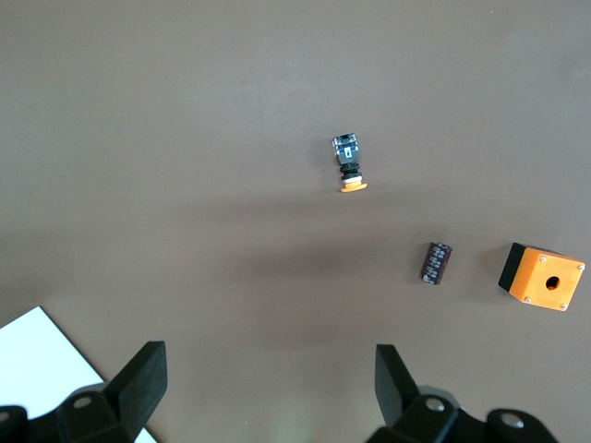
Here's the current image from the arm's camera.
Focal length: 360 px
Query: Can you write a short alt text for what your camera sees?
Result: A robot gripper over a plain grey-brown surface with a few small electrical-looking parts and an orange and black box.
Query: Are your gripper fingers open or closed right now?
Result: Your gripper is open, with a wide gap between its two fingers.
Query: From where this photo was taken, how far away is the spot at 337,153? In centimetres, please. Just the number.
Result: 50.4
Query: What distance is the orange box located at 543,276 from the camera at? In centimetres, please. Just the number.
Result: 51.4
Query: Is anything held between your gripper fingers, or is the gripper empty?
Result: Empty
Query: What depth does the camera see the orange-yellow cap located at 354,186 at? In centimetres, please. Just the number.
Result: 50.9
Query: Give the depth of the small dark cylinder located at 437,263 relative to the camera. In centimetres, please. Just the number.
Result: 54.5
